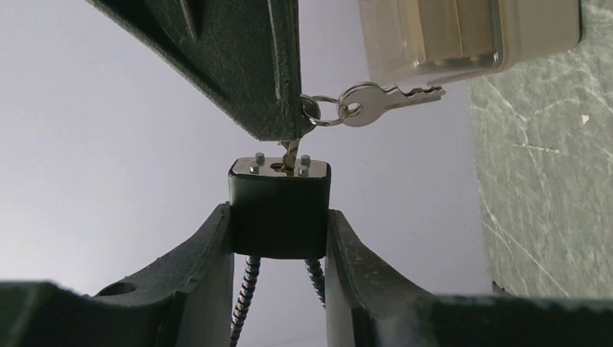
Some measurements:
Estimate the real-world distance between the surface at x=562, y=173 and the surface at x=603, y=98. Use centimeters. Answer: Estimated: 12.4 centimeters.
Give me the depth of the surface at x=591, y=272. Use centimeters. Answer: About 53.5 centimeters.
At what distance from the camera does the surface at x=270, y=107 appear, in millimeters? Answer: Its depth is about 108 millimeters.
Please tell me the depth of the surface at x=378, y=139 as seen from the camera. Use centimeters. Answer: I'd estimate 75.1 centimeters.
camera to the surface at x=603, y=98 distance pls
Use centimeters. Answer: It's 46.3 centimeters away.
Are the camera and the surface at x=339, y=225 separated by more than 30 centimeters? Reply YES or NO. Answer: NO
